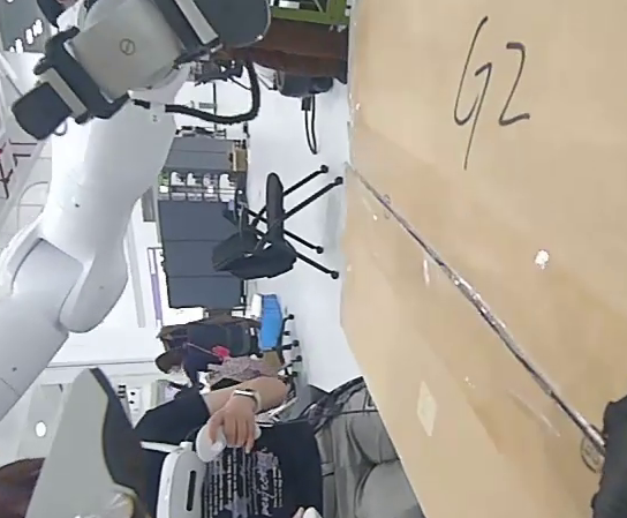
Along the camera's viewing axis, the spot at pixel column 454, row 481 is 20.8 centimetres out.
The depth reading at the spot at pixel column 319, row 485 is 108.6 centimetres.
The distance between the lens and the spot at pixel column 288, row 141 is 419.1 centimetres.
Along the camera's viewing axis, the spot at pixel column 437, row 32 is 21.1 centimetres out.
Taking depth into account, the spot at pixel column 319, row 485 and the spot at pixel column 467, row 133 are 103.2 centimetres apart.
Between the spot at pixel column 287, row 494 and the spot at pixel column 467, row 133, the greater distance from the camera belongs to the spot at pixel column 287, row 494.
